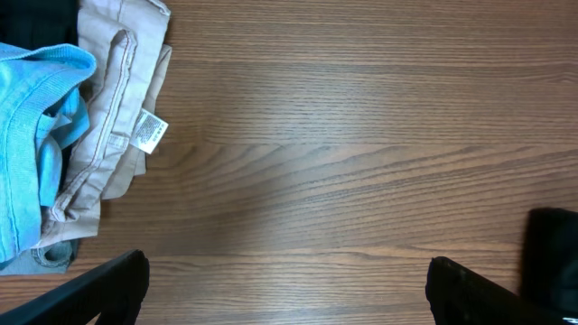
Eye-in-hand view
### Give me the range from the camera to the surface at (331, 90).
Roughly 32.8 cm.

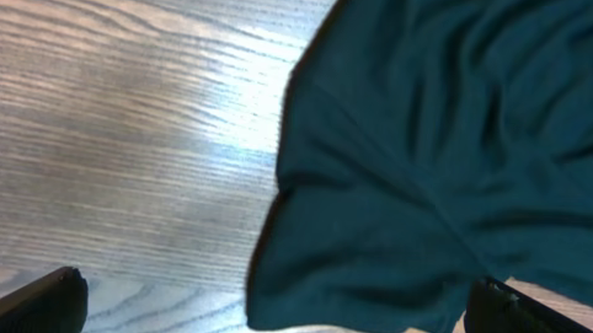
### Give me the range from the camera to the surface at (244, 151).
Roughly 24.3 cm.

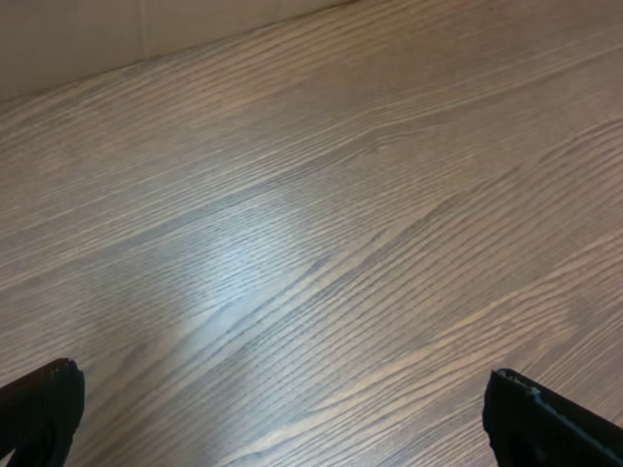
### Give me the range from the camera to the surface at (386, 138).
Roughly 46.8 cm.

